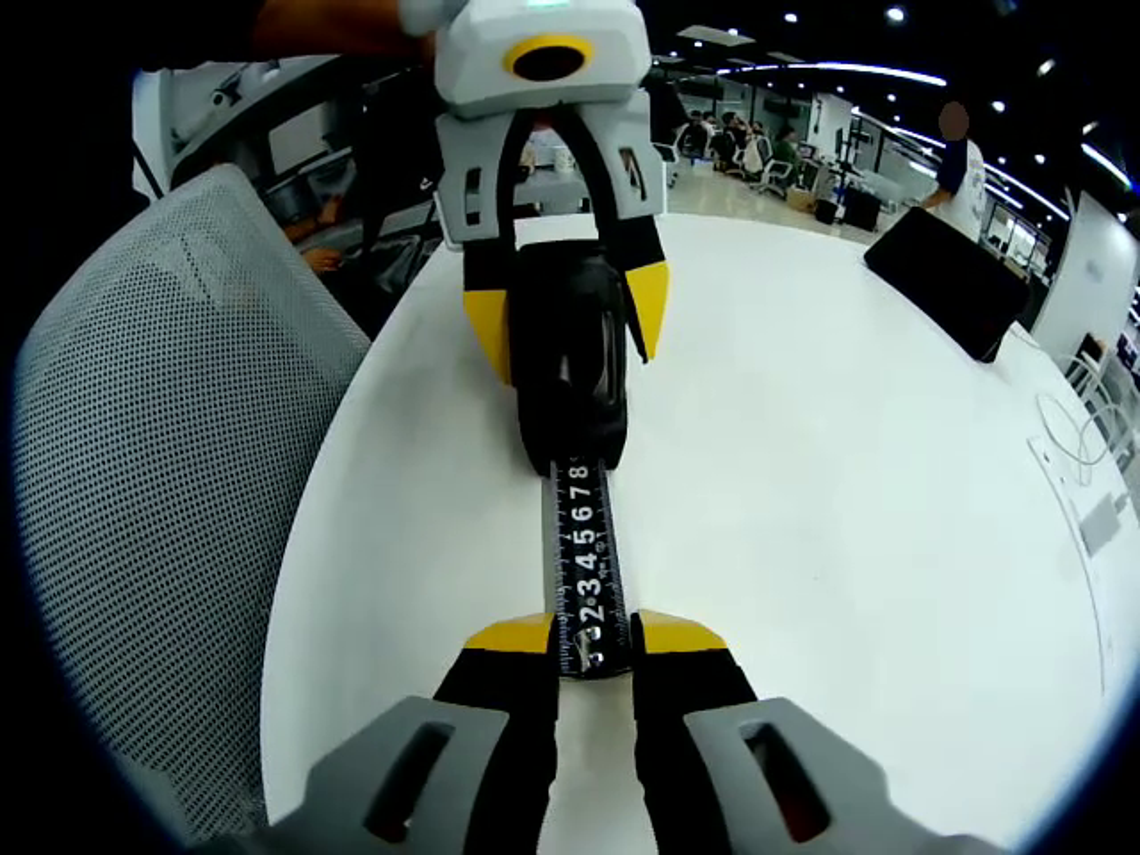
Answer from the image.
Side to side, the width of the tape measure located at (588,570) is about 0.02 metres.
